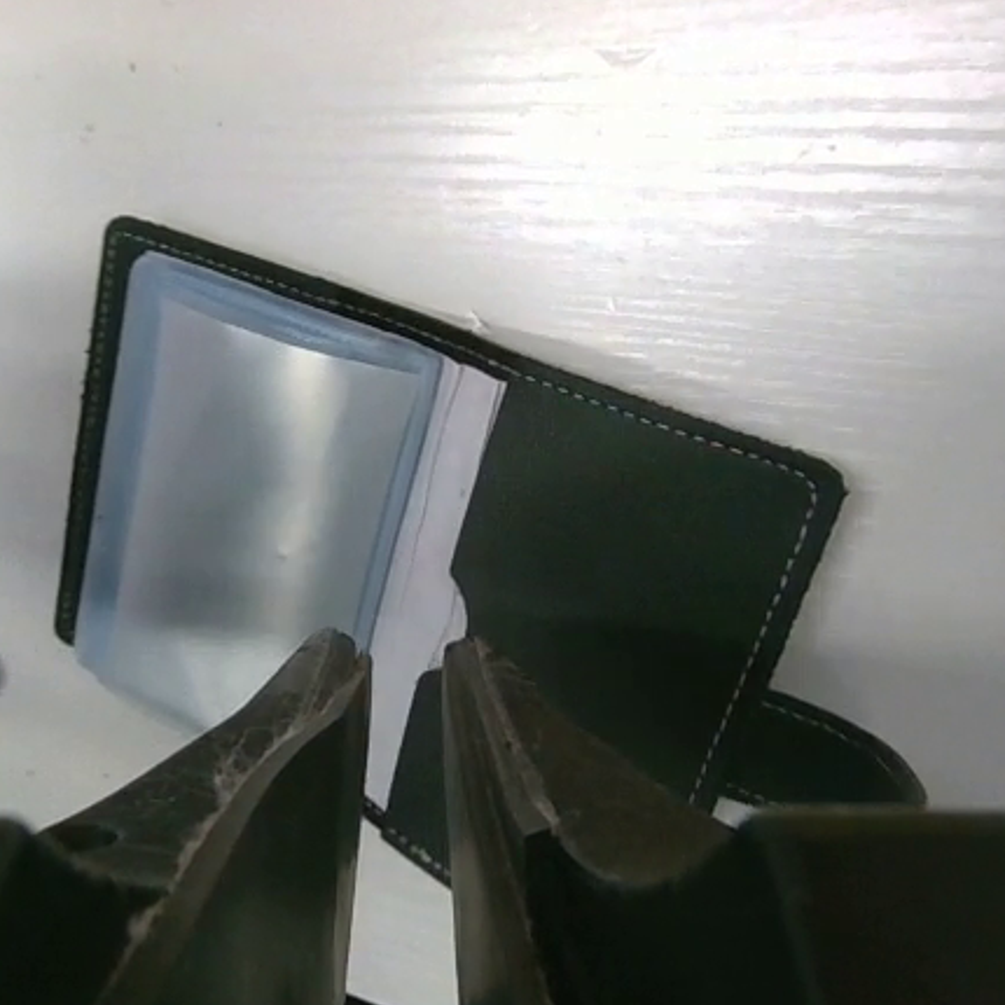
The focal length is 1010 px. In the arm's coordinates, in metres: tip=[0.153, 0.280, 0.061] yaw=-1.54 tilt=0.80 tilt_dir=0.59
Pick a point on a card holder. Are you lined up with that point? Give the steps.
Card holder: at (356, 475)
Spot straight below the gripper: (519, 591)
Gap right in the picture ≈ -0.034 m
Gap up in the picture ≈ 0.019 m
Picture right, in the arm's axes = (cos(yaw), sin(yaw)) = (cos(-1.54), sin(-1.54)) = (0.031, -1.000)
Picture up, in the arm's axes = (-sin(yaw), cos(yaw)) = (1.000, 0.031)
Move = gap right × picture right + gap up × picture up = -0.034 × (0.031, -1.000) + 0.019 × (1.000, 0.031) = (0.018, 0.035) m
New position = tip + move = (0.153, 0.280) + (0.018, 0.035) = (0.171, 0.315) m
Distance to move = √(0.018² + 0.035²) = 0.039 m
Lined up (within 0.02 m)? 0.039 ≥ 0.02, so no
